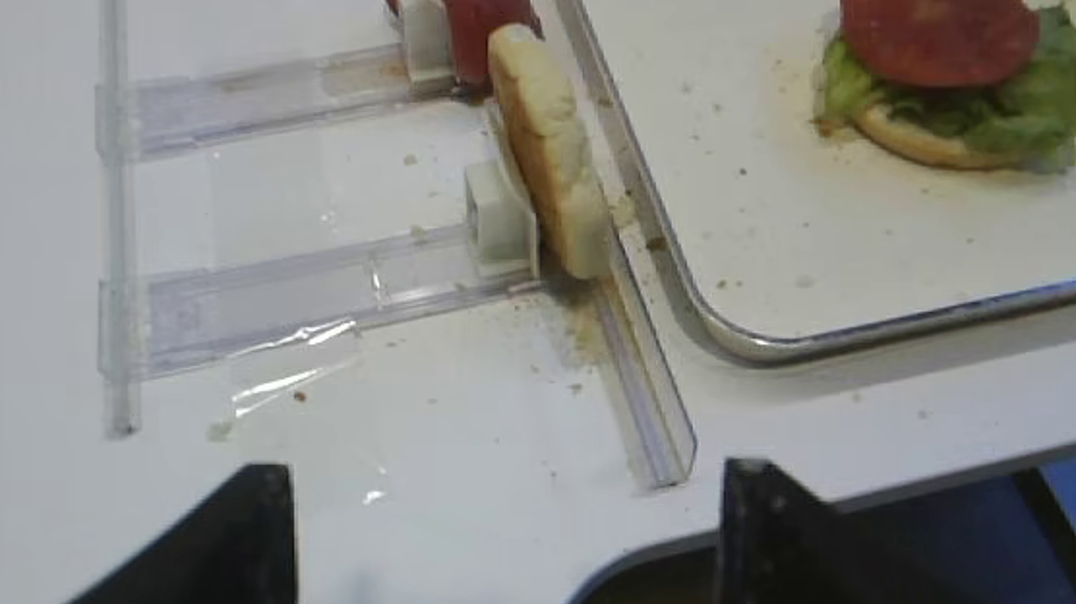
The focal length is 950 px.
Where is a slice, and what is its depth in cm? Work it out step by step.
Location: (535, 95)
Edges: (513, 26), (591, 278)
Size in pixels = sqrt((591 - 513)^2 + (278 - 26)^2) = 264 px
Actual size: about 8.1 cm
Depth = focal length * actual size / size in pixels = 950 * 8.1 / 264 = 29.1 cm
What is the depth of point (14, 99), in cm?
39.8
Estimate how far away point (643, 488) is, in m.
0.30
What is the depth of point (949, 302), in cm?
33.1
